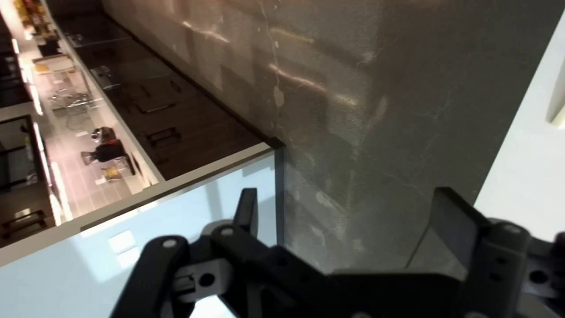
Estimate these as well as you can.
pixel (311, 120) observed depth ... 2.00 meters.
camera depth of pixel (364, 244) ... 2.02 meters.
range pixel (176, 157) to pixel (311, 120) ... 1.00 meters.
depth difference (pixel (176, 157) farther than pixel (62, 245)) ... 0.58 meters.
est. distance pixel (55, 169) to pixel (122, 166) ... 0.64 meters.
depth reading for pixel (122, 166) ... 3.13 meters.
pixel (401, 251) vs pixel (55, 169) farther ... Pixel (55, 169).
pixel (62, 245) → pixel (364, 244) length ... 1.70 meters.
